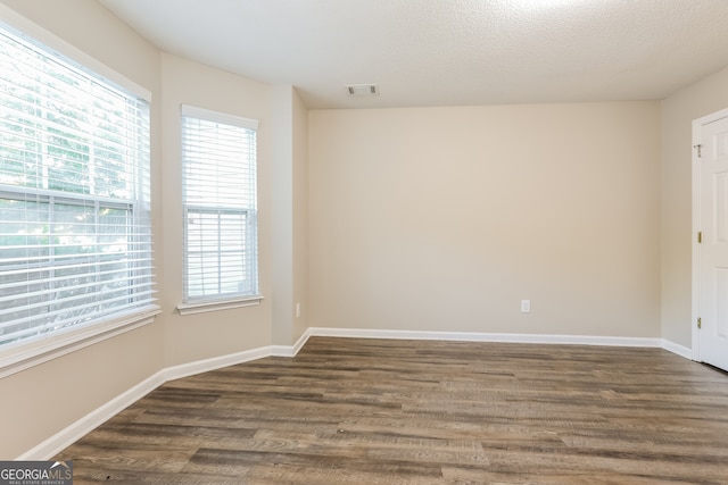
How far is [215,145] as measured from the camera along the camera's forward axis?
2969 millimetres

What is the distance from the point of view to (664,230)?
3.50m

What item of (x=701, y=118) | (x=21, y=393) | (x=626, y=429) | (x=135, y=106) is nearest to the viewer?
(x=21, y=393)

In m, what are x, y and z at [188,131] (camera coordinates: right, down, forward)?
(-1.44, -0.91, 2.84)

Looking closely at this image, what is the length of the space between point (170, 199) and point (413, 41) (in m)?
2.21

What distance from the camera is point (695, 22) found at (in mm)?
2240

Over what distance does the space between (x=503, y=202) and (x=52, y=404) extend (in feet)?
12.8

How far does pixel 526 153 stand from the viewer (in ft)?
12.1

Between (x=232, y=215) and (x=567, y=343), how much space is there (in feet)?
11.9

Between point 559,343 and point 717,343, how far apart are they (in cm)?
121

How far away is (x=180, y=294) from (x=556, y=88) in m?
3.82

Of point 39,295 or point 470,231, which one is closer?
point 39,295

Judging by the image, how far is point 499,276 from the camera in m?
3.75

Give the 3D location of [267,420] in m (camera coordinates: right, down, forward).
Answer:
(-0.60, 1.11, 2.16)

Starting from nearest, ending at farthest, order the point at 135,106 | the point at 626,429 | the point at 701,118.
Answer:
the point at 626,429
the point at 135,106
the point at 701,118

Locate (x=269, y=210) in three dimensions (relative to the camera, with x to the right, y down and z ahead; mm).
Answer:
(-901, -302, 3291)

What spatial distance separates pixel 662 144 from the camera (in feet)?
11.6

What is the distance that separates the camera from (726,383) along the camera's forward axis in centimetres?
270

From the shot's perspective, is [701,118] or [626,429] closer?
[626,429]

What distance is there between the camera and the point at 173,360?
280 cm

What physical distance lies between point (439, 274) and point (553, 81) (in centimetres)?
212

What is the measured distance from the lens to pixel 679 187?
3328 mm
